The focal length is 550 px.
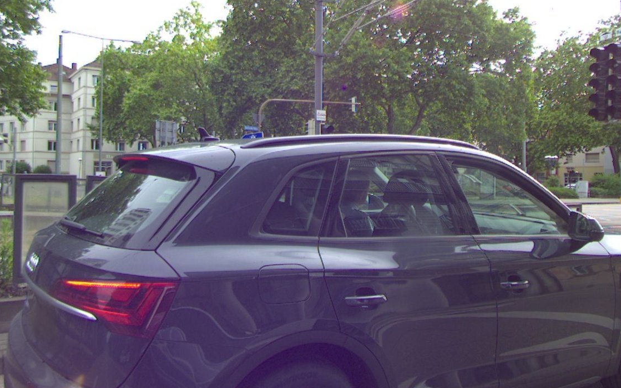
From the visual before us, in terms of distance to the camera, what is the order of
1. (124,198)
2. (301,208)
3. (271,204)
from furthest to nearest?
(124,198) > (271,204) > (301,208)

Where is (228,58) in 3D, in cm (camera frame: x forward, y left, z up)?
(4561, 702, 1106)

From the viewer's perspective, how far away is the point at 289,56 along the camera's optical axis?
43.4 meters

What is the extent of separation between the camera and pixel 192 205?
208cm

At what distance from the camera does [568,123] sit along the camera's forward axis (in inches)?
2919

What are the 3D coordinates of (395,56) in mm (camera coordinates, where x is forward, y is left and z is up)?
(36644, -5653, 8830)

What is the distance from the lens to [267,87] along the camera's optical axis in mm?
44731

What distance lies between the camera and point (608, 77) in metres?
10.2

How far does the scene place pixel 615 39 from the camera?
9.99 metres

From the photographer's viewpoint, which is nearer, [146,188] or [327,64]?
[146,188]

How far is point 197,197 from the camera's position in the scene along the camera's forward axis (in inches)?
84.0

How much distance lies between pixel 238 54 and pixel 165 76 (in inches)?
346

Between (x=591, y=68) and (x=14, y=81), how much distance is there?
31.3 meters

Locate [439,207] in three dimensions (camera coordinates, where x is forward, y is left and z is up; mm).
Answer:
(2744, -627, -63)

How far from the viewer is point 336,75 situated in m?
37.0

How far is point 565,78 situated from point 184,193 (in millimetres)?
85004

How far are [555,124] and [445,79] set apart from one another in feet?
152

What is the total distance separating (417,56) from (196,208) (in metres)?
36.6

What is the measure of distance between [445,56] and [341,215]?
3599 cm

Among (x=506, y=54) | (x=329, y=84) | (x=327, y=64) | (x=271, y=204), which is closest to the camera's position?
(x=271, y=204)

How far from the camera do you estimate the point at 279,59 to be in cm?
4507

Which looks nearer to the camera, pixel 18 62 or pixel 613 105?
pixel 613 105

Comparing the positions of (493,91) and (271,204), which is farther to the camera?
(493,91)
